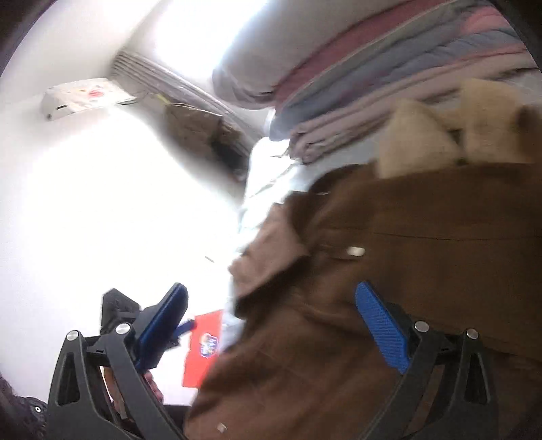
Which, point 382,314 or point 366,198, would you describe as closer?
point 382,314

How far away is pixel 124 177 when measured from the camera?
122.3 cm

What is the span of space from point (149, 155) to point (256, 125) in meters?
1.113

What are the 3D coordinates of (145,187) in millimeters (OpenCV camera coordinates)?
(-938, -298, 1346)

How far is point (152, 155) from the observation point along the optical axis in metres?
1.524

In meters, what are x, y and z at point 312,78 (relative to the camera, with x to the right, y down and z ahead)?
(0.102, -0.370, 0.414)

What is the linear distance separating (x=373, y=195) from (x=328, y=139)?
0.330m

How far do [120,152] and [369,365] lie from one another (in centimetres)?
185.9

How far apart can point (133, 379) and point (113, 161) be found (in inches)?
67.26

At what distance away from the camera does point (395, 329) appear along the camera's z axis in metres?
0.067

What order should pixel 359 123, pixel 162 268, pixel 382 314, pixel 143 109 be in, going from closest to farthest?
pixel 382 314 < pixel 359 123 < pixel 162 268 < pixel 143 109

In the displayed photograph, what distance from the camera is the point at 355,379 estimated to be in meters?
0.163

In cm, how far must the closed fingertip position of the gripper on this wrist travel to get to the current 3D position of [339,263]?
15.8

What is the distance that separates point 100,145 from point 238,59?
1468 millimetres

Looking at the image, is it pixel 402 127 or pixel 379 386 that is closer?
pixel 379 386

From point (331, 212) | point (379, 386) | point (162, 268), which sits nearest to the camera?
point (379, 386)

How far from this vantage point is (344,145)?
490 mm

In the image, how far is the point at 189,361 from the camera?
0.646m

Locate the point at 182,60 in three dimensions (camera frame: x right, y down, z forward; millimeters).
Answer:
(-921, -1727, 1497)

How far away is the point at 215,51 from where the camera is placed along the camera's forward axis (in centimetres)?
148.8

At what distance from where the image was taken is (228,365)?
10.93 inches

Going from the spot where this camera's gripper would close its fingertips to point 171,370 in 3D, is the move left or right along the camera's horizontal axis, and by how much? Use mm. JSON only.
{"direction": "left", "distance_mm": 501}

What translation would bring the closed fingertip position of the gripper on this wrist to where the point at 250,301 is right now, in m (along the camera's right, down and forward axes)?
(-0.036, 0.091, 0.213)

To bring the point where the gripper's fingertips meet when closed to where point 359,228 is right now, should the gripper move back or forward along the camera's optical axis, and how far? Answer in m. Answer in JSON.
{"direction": "forward", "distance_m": 0.126}

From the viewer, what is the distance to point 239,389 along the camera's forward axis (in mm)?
262

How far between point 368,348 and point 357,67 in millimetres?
523

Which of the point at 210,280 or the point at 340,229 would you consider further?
the point at 210,280
